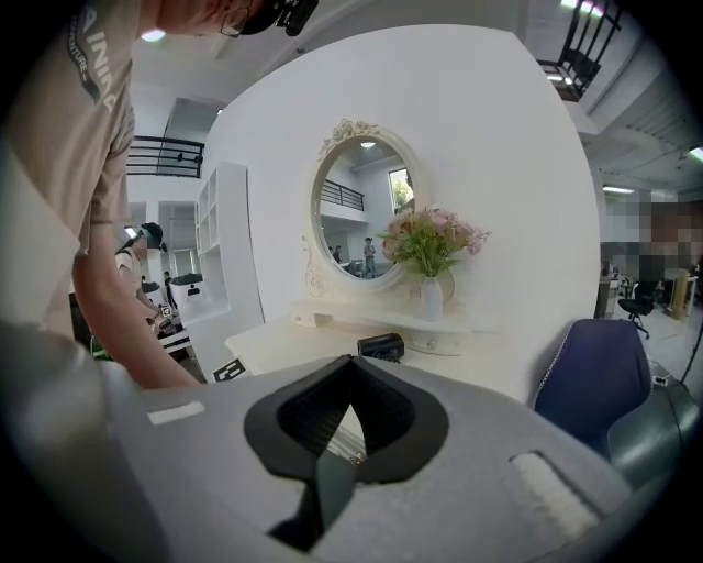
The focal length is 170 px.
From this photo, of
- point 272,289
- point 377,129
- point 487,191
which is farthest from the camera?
point 272,289

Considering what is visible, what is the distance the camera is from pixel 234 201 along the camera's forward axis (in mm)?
1049

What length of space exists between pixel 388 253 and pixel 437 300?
0.19 metres

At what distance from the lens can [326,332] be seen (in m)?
0.64

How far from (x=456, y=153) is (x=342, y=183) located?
1.457 feet

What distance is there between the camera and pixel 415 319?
46.2cm

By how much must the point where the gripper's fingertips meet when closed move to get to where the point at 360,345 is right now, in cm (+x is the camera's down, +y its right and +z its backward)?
(12.4, 3.1, -30.5)

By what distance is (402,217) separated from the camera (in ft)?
1.29

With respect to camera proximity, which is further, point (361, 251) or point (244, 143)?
point (244, 143)

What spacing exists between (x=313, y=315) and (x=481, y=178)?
0.76m

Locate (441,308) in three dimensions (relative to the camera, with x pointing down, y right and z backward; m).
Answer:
(0.086, 0.247, -0.424)

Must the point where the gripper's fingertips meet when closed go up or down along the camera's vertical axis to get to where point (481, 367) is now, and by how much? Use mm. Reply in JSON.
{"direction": "down", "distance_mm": 171}

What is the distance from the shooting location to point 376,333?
58.5 cm

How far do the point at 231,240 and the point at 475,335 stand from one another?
1.49 m

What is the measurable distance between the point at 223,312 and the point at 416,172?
1399mm

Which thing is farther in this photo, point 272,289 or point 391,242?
point 272,289

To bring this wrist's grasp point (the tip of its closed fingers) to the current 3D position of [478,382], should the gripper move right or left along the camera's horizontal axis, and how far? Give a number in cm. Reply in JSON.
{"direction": "right", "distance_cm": 28.8}

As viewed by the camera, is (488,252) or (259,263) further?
(259,263)

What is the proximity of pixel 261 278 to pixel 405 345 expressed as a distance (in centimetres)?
112.7

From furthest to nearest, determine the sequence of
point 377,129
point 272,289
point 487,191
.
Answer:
1. point 272,289
2. point 377,129
3. point 487,191

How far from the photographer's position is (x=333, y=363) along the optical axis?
9.5 cm

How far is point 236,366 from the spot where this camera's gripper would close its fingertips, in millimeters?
240

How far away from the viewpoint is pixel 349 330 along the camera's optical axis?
0.64 metres

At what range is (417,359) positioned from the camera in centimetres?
40.7

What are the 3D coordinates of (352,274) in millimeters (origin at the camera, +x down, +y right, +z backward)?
(-13, 2, -696)

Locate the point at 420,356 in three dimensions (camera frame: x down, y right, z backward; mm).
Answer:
(218, 188, -412)

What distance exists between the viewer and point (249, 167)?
107.9 cm
